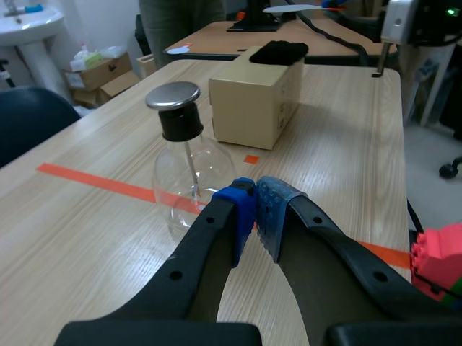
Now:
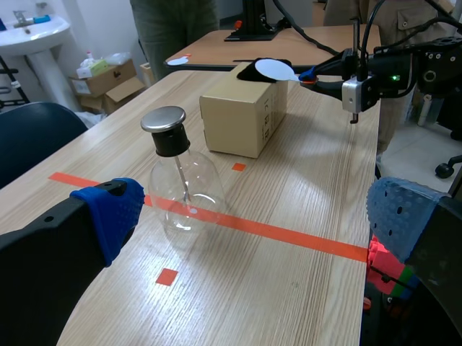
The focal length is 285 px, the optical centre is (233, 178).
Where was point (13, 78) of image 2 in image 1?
[2, 69]
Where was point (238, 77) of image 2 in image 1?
[251, 60]
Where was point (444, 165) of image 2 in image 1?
[448, 166]
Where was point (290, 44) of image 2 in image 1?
[296, 34]
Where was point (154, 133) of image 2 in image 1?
[161, 112]
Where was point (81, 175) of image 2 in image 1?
[72, 167]
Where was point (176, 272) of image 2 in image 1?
hidden
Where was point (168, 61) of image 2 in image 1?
[168, 50]
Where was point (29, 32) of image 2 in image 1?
[20, 22]
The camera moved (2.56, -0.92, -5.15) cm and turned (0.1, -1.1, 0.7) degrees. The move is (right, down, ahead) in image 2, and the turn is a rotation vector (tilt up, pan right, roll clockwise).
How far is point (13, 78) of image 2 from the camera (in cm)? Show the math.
Match in image 1: (2, 69)
Lens distortion: small
Corrected for the turn = (2, 69) rotated by (-0.1, 1.1, -0.7) degrees = (10, 74)
Disparity in y = 74 − 78 = -4 px, too small to triangulate
Estimated depth ≈ 156.5 cm
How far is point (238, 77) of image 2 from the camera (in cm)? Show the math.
Match in image 1: (251, 60)
Lens distortion: small
Corrected for the turn = (251, 60) rotated by (-0.1, 1.1, -0.7) degrees = (255, 60)
Disparity in x = 255 − 238 = 17 px
Pixels from centre = 255 − 233 = 22 px
Depth = (focal length × move right − pixels from centre × move ahead) ÷ disparity = (285 × 2.56 − 22 × (-5.15)) ÷ 17 = (729.6 − (-113.3)) ÷ 17 = 842.9 ÷ 17 = 49.6 cm
